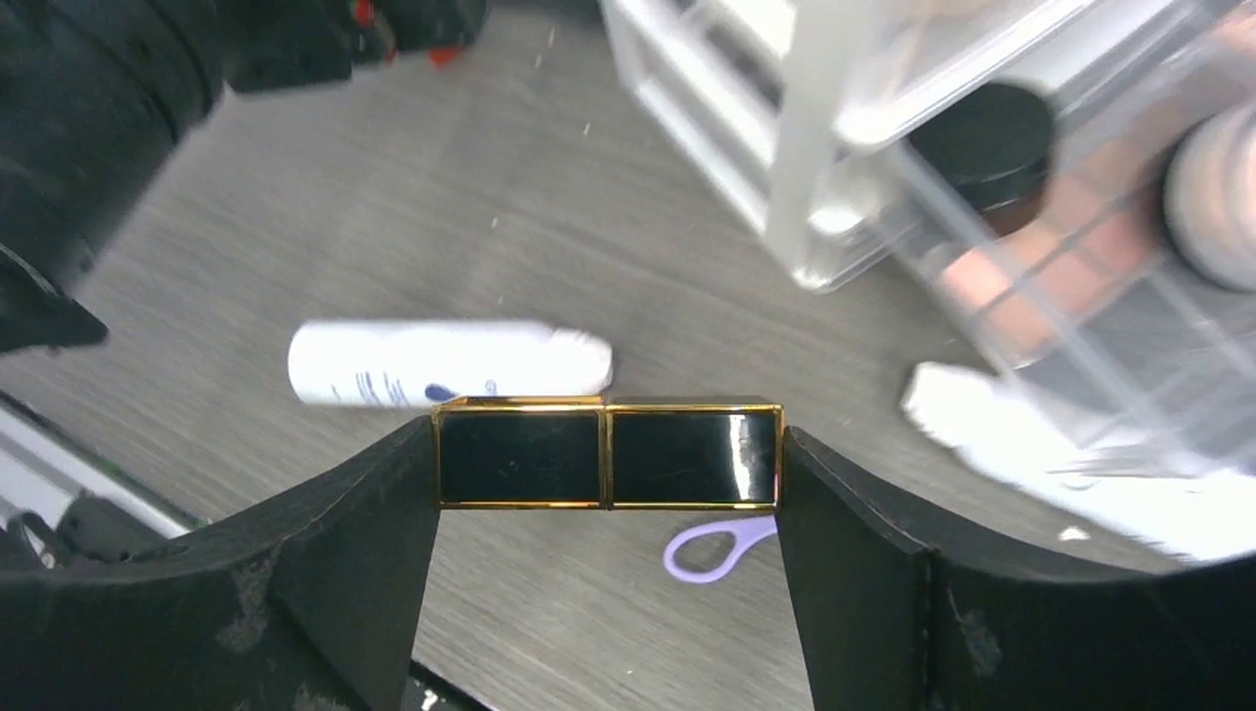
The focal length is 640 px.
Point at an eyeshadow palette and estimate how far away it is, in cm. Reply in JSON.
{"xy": [533, 452], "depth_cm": 13.5}
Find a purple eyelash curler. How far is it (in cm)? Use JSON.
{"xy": [751, 529], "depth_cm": 29.3}
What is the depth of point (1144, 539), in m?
0.25
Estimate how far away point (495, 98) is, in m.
0.37
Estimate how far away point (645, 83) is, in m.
0.33
